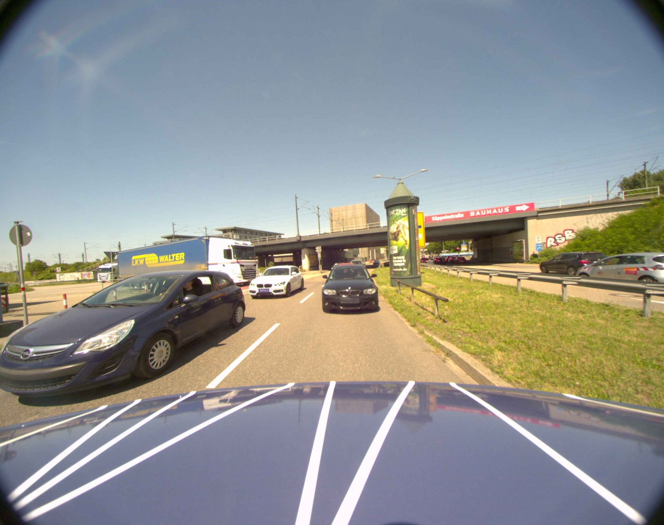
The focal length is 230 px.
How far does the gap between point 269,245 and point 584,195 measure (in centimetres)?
5099

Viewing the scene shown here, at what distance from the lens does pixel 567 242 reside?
1120 inches

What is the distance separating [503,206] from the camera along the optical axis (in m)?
30.9

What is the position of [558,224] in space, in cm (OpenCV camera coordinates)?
(2771, -504, 2870)

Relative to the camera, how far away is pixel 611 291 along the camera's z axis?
5.75 metres

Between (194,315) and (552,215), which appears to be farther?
(552,215)

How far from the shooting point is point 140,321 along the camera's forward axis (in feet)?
10.8

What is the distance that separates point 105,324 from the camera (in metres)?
3.14

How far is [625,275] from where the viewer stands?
9869 millimetres

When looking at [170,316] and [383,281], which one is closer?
[170,316]

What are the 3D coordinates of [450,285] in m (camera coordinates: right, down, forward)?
(5.96, 1.04, 11.81)

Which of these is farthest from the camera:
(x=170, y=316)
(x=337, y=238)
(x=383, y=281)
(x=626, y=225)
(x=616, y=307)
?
(x=337, y=238)

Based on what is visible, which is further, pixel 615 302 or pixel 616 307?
pixel 615 302

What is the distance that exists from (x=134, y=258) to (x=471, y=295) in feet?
93.4

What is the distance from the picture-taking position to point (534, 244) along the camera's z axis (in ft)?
97.9

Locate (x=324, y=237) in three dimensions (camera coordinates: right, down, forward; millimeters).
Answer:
(-1709, -5138, 43772)

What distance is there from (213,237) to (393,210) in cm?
1478

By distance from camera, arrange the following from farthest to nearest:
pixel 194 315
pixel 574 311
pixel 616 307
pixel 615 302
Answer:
pixel 615 302 → pixel 616 307 → pixel 574 311 → pixel 194 315

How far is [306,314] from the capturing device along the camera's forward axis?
7574mm

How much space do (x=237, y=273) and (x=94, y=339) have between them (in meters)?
15.1

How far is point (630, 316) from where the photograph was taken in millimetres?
5514

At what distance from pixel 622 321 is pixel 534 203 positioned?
32.0m

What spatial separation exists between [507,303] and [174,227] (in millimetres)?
77419
